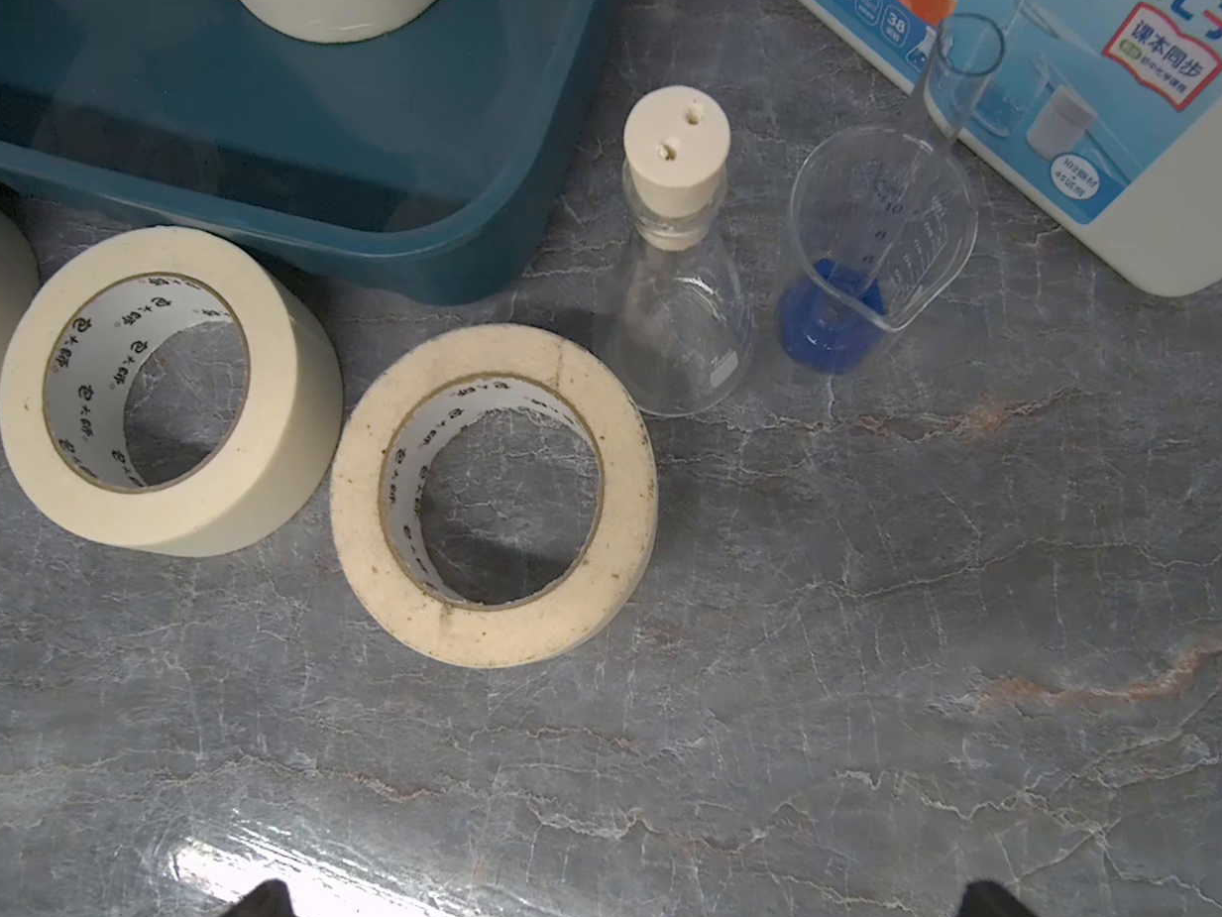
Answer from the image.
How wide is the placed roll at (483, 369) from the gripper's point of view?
~0.117 m
